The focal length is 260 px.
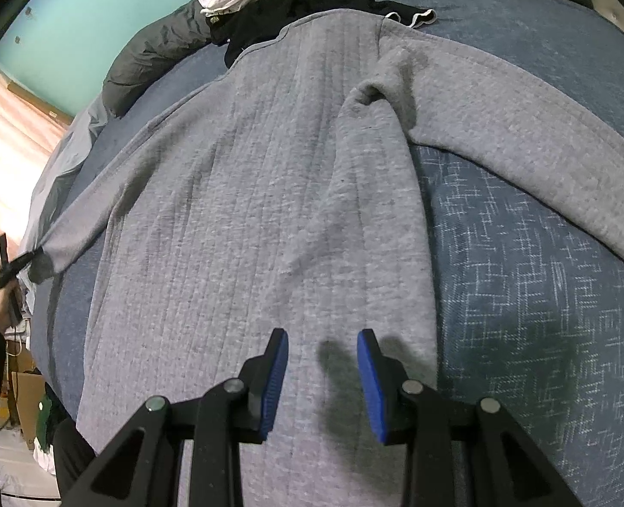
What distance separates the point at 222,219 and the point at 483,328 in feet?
0.734

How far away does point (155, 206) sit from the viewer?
1.005ft

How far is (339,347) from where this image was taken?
0.144m

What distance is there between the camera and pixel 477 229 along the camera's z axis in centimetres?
14.8

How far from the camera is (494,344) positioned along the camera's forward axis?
4.59 inches

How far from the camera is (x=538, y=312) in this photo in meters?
0.109

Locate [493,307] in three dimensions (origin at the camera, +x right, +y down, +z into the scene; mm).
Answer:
(107, 31, 126)

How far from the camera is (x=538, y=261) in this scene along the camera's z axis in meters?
0.120

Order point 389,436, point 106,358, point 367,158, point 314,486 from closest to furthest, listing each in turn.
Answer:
1. point 389,436
2. point 314,486
3. point 367,158
4. point 106,358

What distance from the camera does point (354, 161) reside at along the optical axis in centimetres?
16.4

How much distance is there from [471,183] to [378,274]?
0.102 meters

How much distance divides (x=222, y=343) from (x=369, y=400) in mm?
135

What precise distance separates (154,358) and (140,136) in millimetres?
456

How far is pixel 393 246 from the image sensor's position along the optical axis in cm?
14.7

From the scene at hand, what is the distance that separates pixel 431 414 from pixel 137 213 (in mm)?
411

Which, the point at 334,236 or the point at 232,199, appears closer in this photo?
the point at 334,236

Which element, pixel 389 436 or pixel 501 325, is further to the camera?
pixel 501 325

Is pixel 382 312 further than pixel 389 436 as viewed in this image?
Yes

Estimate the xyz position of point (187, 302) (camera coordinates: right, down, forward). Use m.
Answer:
(-0.113, 0.043, 0.216)

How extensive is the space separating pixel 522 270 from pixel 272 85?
0.324m

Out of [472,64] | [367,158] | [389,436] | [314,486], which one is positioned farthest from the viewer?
[472,64]

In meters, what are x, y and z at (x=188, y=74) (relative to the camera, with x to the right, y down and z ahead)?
(-0.337, -0.486, 0.531)

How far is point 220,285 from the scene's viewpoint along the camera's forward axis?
205 mm
